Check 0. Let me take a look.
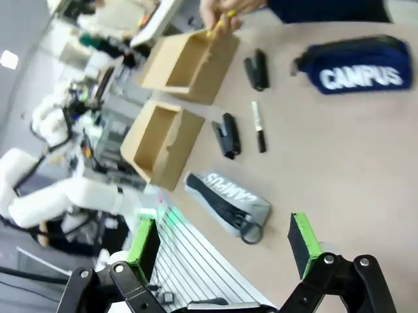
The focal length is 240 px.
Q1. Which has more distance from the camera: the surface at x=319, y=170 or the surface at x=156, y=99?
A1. surface at x=156, y=99

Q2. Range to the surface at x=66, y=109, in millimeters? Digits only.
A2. 855

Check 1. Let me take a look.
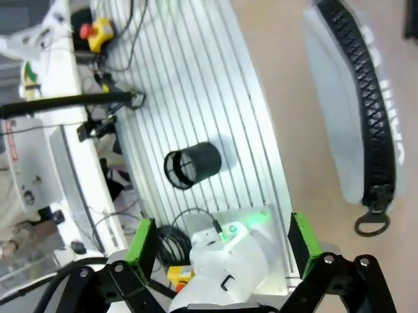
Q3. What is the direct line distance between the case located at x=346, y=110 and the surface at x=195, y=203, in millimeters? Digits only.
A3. 458

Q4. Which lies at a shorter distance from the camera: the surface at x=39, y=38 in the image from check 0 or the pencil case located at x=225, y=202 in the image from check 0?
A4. pencil case located at x=225, y=202 in the image from check 0

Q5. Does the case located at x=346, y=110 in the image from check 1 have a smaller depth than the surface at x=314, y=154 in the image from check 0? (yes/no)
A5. yes

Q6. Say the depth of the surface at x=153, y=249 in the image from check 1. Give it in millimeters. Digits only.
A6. 131

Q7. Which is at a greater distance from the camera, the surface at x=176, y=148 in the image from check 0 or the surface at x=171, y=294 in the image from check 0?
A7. surface at x=171, y=294 in the image from check 0

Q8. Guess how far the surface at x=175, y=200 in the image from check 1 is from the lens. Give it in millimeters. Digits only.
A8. 623

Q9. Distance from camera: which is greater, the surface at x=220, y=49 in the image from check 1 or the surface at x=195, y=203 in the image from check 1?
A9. surface at x=195, y=203 in the image from check 1

